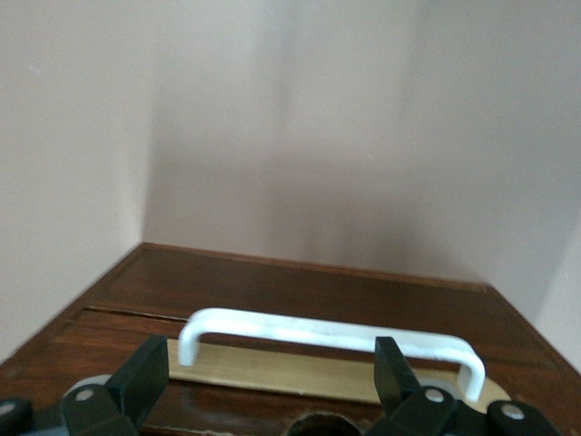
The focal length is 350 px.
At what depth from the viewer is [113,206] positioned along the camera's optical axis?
32.7 centimetres

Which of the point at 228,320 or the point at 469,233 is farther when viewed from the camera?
the point at 469,233

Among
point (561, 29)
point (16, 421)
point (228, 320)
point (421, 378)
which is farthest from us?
point (561, 29)

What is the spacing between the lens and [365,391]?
191 mm

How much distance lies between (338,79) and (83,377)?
265 millimetres

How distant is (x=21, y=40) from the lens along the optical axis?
28.1 centimetres

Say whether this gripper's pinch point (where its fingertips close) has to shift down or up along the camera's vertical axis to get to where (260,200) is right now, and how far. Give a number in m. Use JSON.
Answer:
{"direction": "up", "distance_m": 0.082}

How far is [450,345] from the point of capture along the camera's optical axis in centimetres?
18.5

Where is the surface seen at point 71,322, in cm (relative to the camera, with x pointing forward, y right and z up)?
(21.8, -13.9, -6.3)

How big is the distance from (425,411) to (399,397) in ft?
0.062

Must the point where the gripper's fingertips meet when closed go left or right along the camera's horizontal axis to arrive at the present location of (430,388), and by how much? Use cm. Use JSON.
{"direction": "right", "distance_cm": 5.3}

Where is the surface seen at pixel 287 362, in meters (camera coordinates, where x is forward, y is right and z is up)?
(0.205, -0.004, -0.082)

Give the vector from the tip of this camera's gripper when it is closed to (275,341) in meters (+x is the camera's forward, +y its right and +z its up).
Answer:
(0.058, -0.001, -0.013)

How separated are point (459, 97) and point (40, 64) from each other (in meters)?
0.345

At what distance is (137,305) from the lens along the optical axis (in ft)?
0.792

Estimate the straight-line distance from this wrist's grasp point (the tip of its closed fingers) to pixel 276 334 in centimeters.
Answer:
1.8

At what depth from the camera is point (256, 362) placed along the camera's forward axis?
201 millimetres

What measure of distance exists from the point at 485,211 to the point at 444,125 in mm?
89

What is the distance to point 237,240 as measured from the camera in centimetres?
33.5

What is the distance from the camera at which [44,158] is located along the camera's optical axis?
31.4 centimetres

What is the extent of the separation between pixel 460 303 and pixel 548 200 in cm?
12.4

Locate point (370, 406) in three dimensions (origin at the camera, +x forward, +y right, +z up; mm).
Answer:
(184, 41, -97)

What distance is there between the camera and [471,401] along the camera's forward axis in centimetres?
19.2

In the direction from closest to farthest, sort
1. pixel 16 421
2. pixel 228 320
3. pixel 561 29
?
1. pixel 16 421
2. pixel 228 320
3. pixel 561 29

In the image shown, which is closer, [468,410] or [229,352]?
[468,410]

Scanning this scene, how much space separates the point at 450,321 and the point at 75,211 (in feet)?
1.130

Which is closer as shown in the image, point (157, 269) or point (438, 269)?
point (157, 269)
